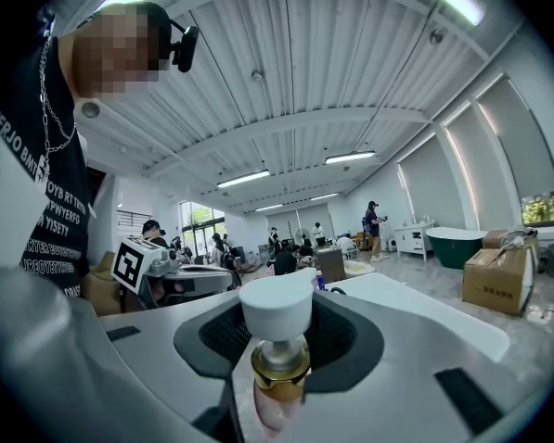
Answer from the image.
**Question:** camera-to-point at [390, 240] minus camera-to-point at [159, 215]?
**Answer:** 1.42 metres

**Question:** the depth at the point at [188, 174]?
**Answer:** 2.74 metres

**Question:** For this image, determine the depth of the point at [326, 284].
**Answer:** 1.47 metres

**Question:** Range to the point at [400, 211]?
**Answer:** 3.33 metres

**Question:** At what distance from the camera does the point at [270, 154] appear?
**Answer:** 2.74 metres

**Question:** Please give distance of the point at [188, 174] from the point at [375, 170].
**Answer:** 5.42 metres

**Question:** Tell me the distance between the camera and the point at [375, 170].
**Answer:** 3.91 metres

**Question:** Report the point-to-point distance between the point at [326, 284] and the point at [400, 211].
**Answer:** 3.77 metres

